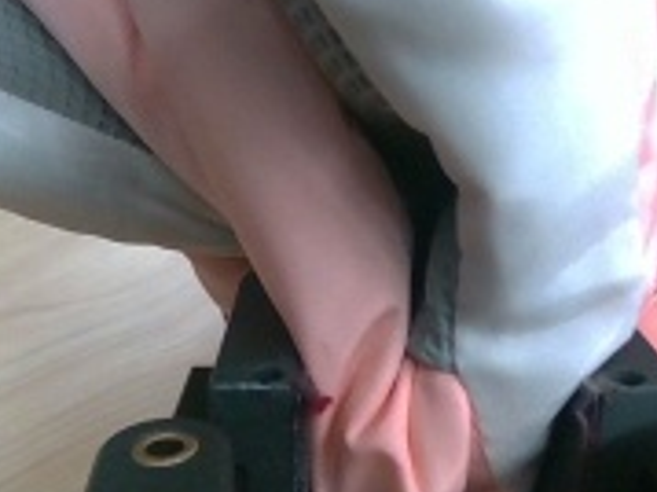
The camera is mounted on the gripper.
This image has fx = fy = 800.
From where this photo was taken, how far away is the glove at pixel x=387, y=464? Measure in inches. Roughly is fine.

3 inches

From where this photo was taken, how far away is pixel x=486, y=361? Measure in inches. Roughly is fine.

3 inches

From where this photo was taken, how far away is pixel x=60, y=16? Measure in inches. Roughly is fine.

3 inches

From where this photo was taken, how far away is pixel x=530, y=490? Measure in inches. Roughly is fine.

3 inches

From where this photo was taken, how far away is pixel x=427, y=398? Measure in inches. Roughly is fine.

3 inches

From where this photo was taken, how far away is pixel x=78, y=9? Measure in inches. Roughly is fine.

3 inches

